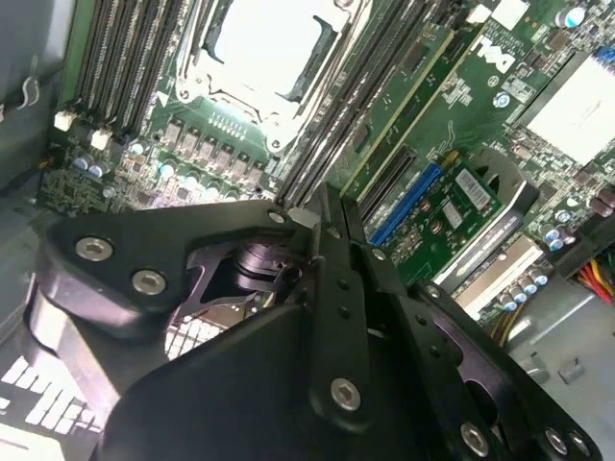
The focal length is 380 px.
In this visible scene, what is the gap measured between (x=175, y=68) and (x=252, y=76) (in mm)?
42

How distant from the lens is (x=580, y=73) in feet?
0.604

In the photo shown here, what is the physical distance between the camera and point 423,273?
18.5cm

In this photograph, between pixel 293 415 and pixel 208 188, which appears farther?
pixel 208 188

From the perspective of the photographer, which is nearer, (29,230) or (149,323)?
(149,323)

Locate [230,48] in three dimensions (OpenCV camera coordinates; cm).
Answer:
(-3.8, -8.9, 18.8)

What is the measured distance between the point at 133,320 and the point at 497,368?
0.295 feet

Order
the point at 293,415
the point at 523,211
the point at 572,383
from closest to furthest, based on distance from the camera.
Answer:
the point at 293,415 < the point at 523,211 < the point at 572,383

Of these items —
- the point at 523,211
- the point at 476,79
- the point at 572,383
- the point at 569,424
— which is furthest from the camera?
the point at 572,383

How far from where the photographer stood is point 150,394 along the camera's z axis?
5.8 centimetres

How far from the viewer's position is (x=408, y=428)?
0.071 m

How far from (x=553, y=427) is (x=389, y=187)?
158 millimetres

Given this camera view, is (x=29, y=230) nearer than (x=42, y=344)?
No

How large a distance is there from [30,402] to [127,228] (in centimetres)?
13.0

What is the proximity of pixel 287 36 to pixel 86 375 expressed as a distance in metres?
0.169

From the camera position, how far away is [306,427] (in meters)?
0.061

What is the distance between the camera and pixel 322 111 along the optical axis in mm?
208

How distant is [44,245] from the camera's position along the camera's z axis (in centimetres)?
7.0

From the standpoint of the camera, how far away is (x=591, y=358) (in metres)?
0.216

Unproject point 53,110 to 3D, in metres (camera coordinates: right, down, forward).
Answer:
(-0.146, -0.067, 0.217)

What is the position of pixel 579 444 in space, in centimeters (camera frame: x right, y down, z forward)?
(6.1, 4.8, 8.4)

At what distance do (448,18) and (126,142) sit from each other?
6.94 inches

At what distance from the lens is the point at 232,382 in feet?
0.215
